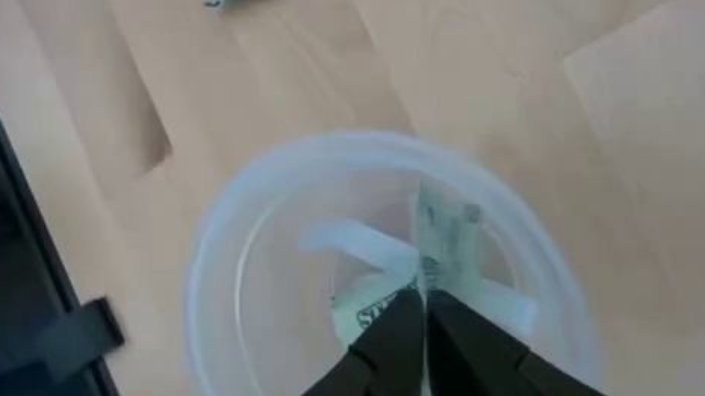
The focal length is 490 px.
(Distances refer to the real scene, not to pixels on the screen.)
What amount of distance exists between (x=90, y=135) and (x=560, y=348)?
0.694 feet

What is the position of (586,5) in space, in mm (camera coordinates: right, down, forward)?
(65, -54, 136)

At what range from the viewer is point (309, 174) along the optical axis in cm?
17.9

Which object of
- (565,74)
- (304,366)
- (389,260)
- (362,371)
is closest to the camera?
(362,371)

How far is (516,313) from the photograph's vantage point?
0.149m

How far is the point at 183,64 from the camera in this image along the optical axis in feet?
0.651

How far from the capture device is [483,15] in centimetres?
14.8

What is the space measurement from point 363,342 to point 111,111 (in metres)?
0.187

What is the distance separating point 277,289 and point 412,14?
110 mm

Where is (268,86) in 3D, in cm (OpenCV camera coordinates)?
(-3.0, -4.0, 18.3)

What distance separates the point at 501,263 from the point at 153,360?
16.5cm

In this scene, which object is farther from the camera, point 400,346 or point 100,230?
point 100,230

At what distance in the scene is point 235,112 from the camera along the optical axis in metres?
0.190

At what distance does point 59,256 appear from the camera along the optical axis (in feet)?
0.801

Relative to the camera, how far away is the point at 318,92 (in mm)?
174

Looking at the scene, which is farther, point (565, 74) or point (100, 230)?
point (100, 230)

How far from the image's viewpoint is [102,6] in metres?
0.214

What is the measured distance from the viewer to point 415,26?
15.8 cm

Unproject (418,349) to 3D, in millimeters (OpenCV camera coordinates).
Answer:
(10, 24, 75)

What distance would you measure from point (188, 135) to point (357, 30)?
0.082 meters

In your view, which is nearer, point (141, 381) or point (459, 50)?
point (459, 50)

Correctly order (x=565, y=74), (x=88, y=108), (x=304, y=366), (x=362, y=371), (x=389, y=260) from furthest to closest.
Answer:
1. (x=88, y=108)
2. (x=304, y=366)
3. (x=389, y=260)
4. (x=565, y=74)
5. (x=362, y=371)

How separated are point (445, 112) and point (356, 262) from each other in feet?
0.197
